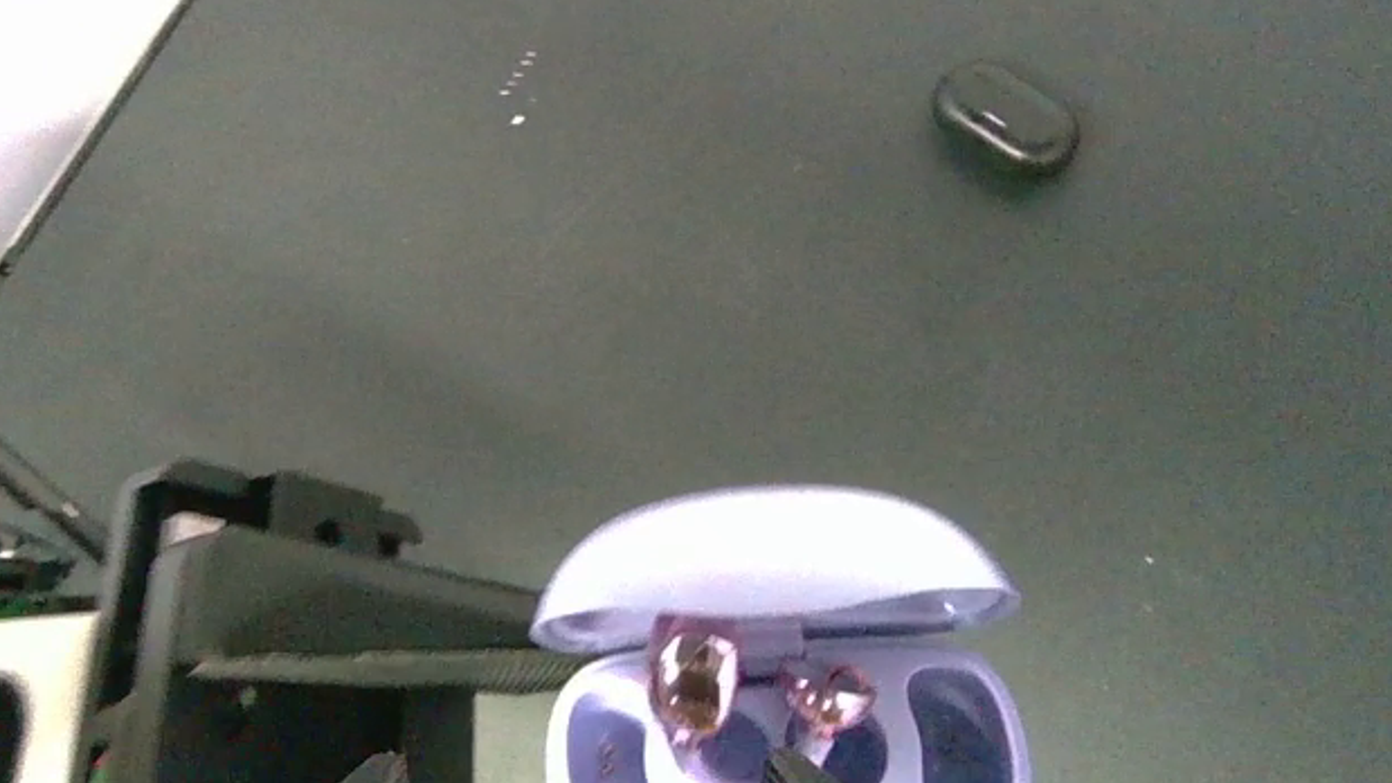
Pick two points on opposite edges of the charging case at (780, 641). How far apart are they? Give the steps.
Real size ≈ 5.8 cm
Endpoints: (536, 641), (938, 641)
Size in pixels = 938 - 536 = 402 px
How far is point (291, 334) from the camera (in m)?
0.54
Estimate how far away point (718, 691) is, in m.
0.13
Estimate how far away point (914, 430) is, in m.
0.42
